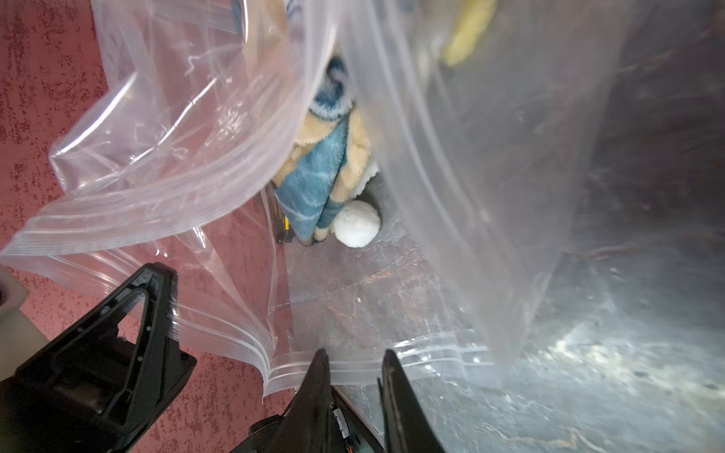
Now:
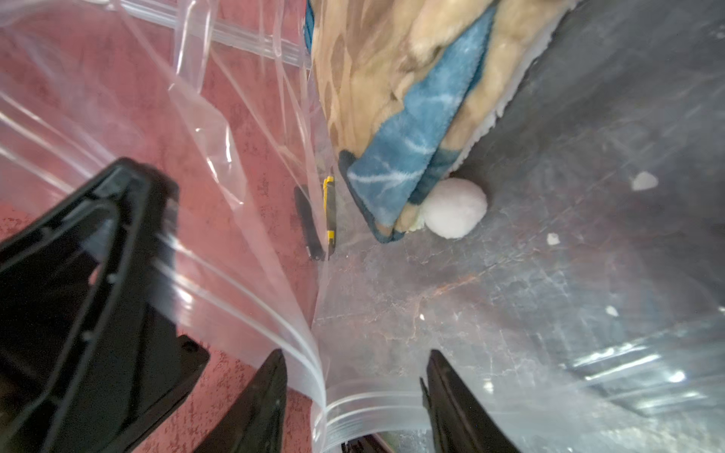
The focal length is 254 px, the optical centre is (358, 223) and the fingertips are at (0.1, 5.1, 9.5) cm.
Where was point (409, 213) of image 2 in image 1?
[321, 232]
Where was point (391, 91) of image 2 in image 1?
[290, 154]
